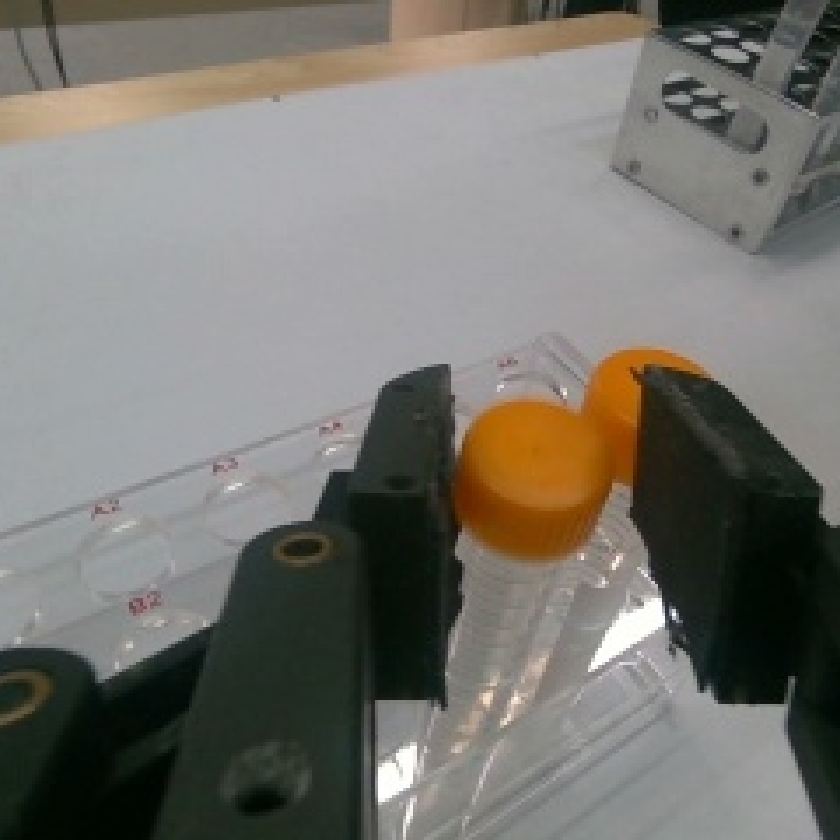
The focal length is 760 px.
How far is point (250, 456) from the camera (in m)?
0.163
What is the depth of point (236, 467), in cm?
16.0
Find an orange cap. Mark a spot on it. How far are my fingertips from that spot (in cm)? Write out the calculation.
Where the fingertips would meet: at (535, 433), depth ≈ 11.2 cm
Orange cap: at (533, 481), depth ≈ 8.9 cm
Forward = object depth - fingertip depth = 8.9 - 11.2 = -2.3 cm
Right of the fingertips ≈ -0.2 cm
Down from the fingertips ≈ 0.5 cm
Distance = √(forward² + right² + down²) = √((-2.3)² + (-0.2)² + 0.5²) = 2.4 cm
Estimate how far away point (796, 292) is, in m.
0.361
